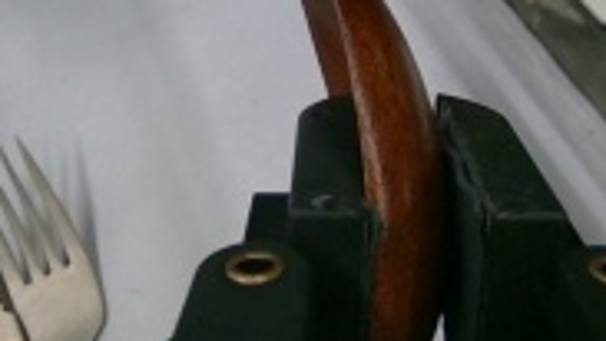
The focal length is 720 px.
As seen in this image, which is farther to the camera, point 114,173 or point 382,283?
point 114,173

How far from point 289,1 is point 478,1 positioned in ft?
0.216

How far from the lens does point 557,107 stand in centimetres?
21.6

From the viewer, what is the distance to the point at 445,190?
83 mm

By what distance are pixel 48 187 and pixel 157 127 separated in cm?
3.8

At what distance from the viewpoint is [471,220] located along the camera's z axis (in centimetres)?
7.5

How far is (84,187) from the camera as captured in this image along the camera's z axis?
0.741 ft

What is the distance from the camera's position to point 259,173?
220mm

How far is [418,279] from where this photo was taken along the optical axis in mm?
77

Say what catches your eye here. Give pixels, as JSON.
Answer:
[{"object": "brown wooden spoon", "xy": [352, 34]}]

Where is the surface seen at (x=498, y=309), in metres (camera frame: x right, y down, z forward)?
(0.019, 0.014, 0.072)

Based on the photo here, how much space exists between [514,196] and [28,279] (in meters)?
0.173

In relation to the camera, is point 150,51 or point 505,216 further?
point 150,51

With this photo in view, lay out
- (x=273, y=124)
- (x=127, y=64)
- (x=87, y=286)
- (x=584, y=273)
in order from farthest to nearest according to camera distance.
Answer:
(x=127, y=64), (x=273, y=124), (x=87, y=286), (x=584, y=273)

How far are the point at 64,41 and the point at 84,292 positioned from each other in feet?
0.322

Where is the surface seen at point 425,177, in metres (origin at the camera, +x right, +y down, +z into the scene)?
(0.014, 0.001, 0.081)

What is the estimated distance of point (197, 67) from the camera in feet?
0.799

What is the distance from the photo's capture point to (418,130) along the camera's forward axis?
83 millimetres
